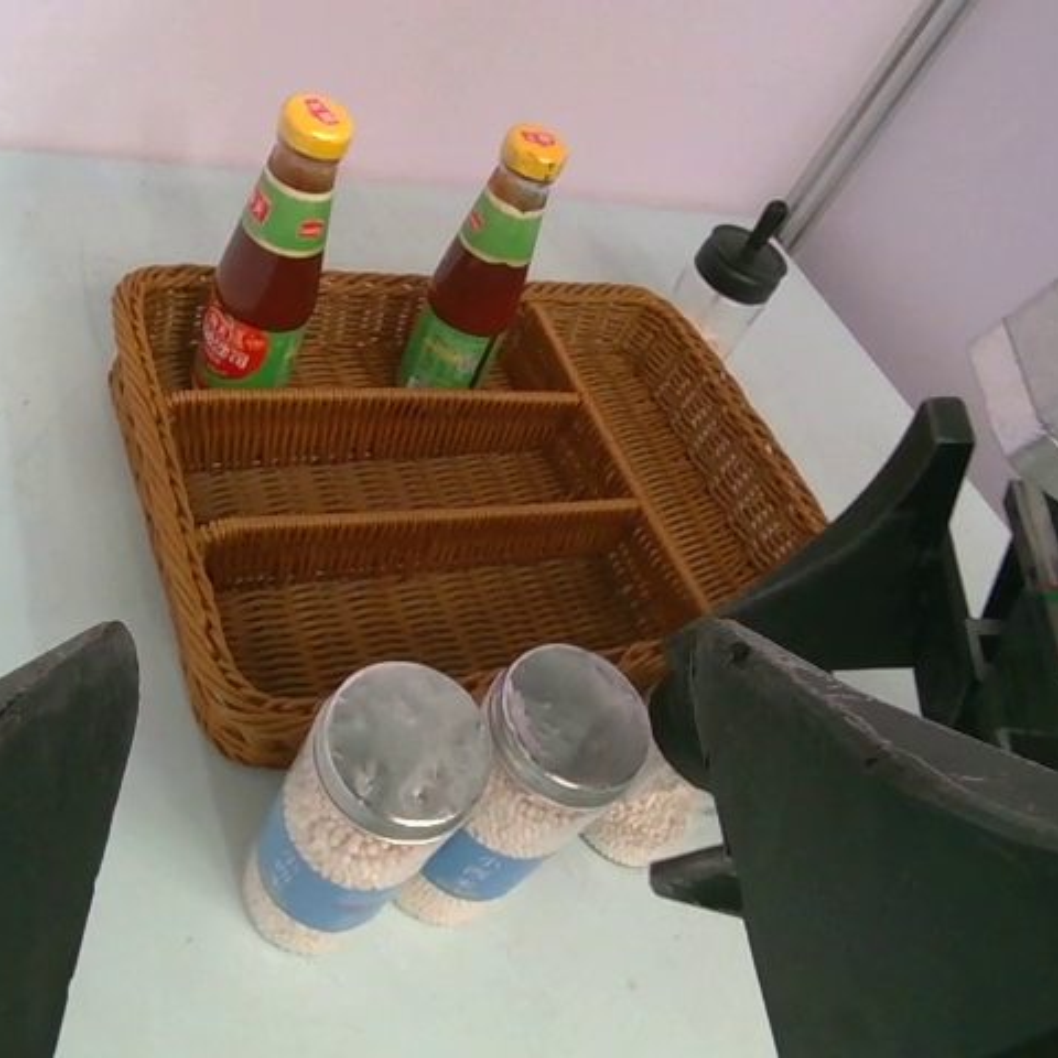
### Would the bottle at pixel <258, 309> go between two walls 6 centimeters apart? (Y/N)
Y.

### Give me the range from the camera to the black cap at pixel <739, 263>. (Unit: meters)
Depth: 0.664 meters.

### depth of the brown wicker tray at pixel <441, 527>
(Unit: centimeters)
I'd estimate 49.1 centimeters.

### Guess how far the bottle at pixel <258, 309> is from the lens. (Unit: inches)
Close to 18.8 inches.

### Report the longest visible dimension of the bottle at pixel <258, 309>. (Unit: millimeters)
Estimated 153 millimeters.

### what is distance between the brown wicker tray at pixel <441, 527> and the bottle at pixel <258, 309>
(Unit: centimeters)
It comes to 14.4 centimeters.

